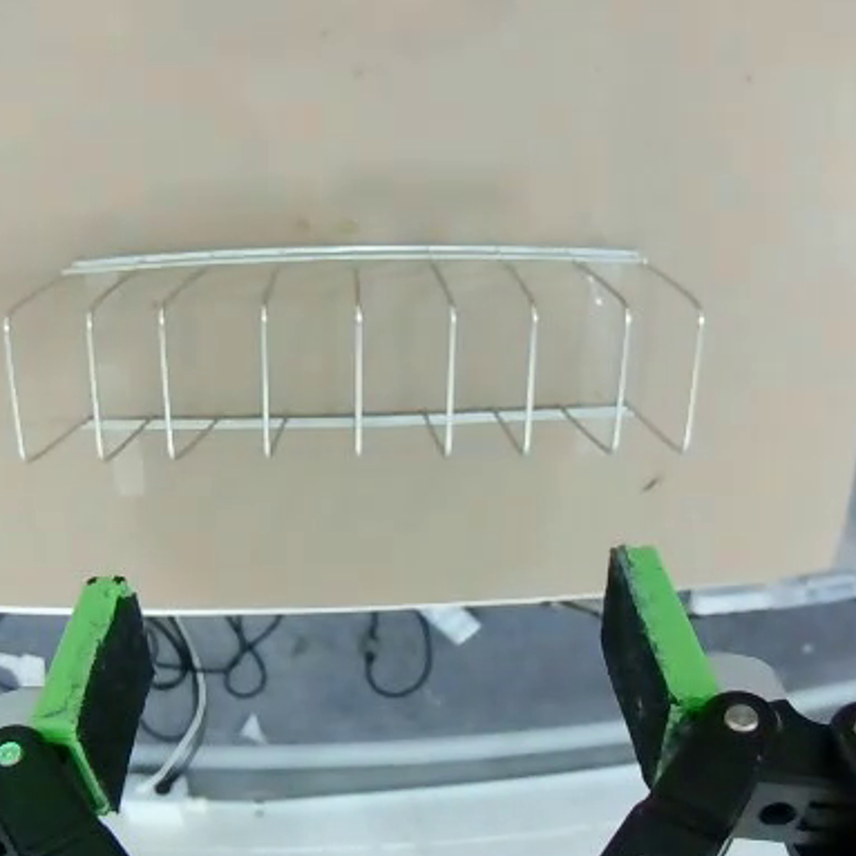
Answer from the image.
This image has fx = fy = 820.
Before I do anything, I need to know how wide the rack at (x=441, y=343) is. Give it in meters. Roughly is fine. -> 0.11 meters.
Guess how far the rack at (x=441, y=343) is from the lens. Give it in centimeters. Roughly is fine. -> 43 centimeters.
